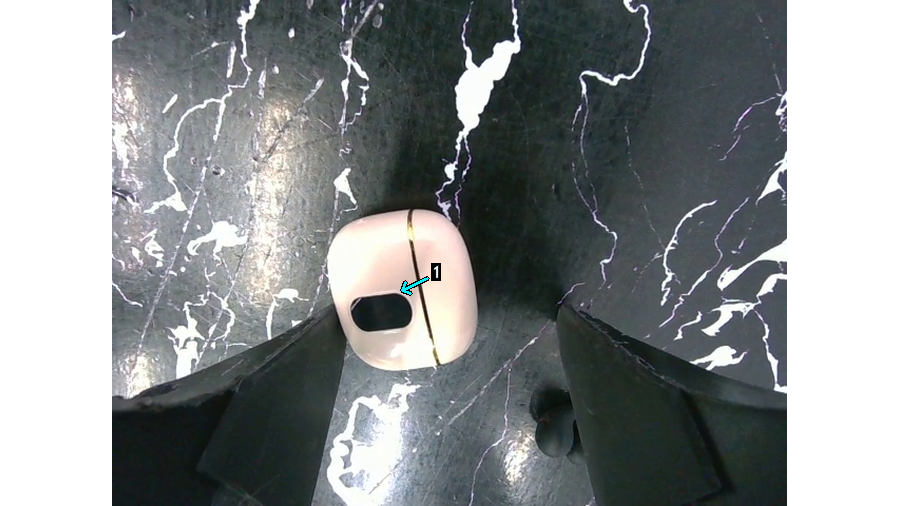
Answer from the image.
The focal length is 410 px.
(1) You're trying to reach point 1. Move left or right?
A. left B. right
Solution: A. left
